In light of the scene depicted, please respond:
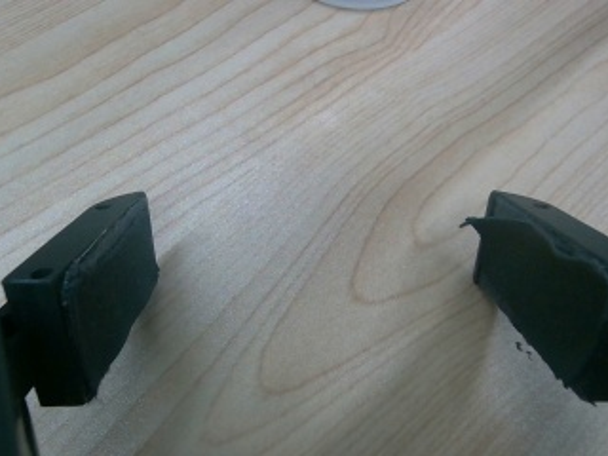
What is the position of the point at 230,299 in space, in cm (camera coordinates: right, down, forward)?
(-1.8, 1.8, 10.2)

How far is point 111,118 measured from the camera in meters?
0.12

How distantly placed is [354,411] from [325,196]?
0.05 meters

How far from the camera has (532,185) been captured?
11.9 centimetres

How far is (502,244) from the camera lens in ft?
0.27

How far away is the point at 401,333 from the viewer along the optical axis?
100mm

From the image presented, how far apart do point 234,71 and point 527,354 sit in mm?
114

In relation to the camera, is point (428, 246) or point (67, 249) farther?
point (428, 246)

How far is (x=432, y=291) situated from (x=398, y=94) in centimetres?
6.3

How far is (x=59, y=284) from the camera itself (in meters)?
0.06

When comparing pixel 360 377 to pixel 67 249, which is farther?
pixel 360 377

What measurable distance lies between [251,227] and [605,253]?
75 millimetres

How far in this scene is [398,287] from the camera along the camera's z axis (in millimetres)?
105

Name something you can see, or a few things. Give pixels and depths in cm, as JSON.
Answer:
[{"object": "table", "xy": [285, 143], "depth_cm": 12.1}]

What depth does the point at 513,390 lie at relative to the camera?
3.79 inches

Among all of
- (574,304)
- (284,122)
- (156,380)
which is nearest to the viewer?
(574,304)

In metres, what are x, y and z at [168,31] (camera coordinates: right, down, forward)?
(-0.046, -0.066, 0.136)

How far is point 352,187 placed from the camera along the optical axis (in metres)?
0.12
